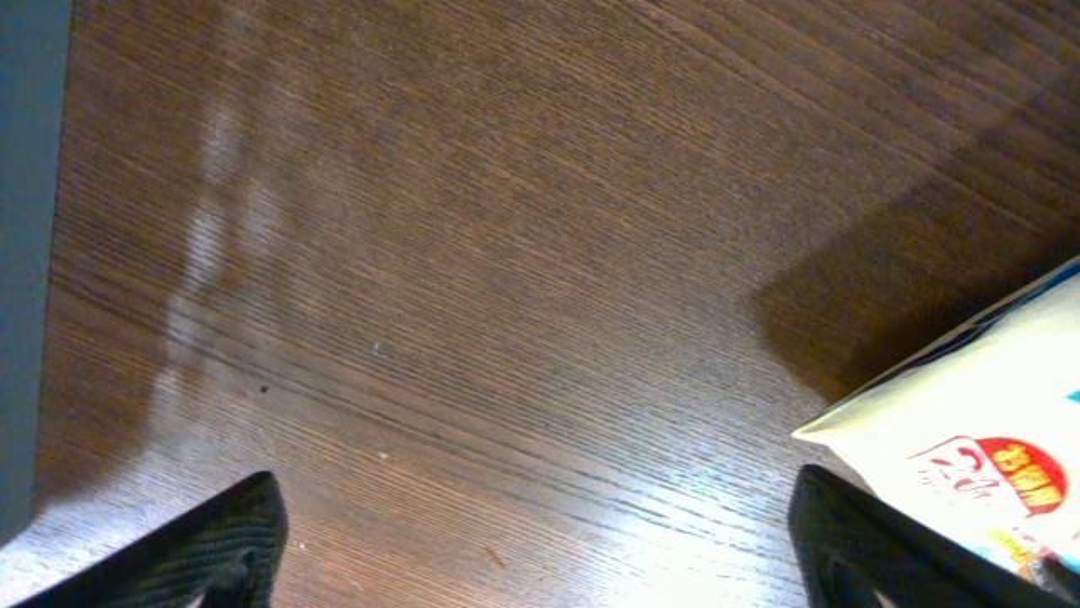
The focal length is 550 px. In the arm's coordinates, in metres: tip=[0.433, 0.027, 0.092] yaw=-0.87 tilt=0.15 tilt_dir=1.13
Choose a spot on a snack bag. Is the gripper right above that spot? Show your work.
Snack bag: at (954, 433)
Going straight down, the gripper lands at: (557, 309)
Offset right in the picture ≈ 0.120 m
Offset up in the picture ≈ -0.023 m
Picture right, in the arm's axes = (cos(yaw), sin(yaw)) = (cos(-0.87), sin(-0.87)) = (0.645, -0.764)
Picture up, in the arm's axes = (-sin(yaw), cos(yaw)) = (0.764, 0.645)
Move = offset right * picture right + offset up * picture up = 0.120 * (0.645, -0.764) + (-0.023) * (0.764, 0.645) = (0.060, -0.107) m
New position = tip + move = (0.433, 0.027) + (0.060, -0.107) = (0.493, -0.080) m
Distance to move = sqrt(0.060^2 + (-0.107)^2) = 0.123 m
Lined up (within 0.02 m)? 0.123 >= 0.02, so no
